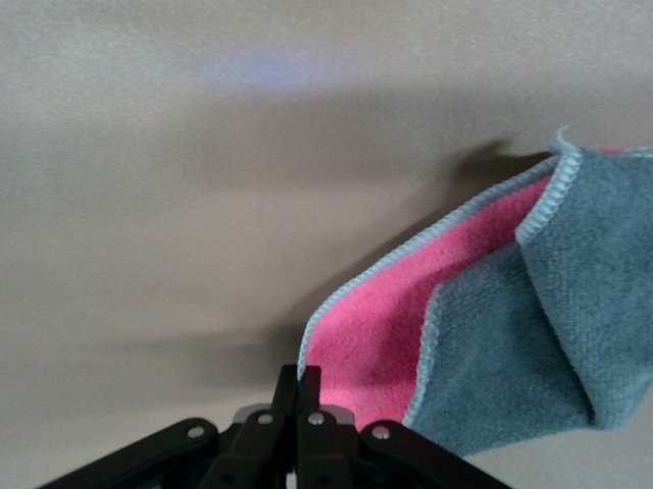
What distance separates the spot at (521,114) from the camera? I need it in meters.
0.141 meters
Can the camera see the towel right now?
yes
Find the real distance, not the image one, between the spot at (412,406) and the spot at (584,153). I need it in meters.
0.108 meters
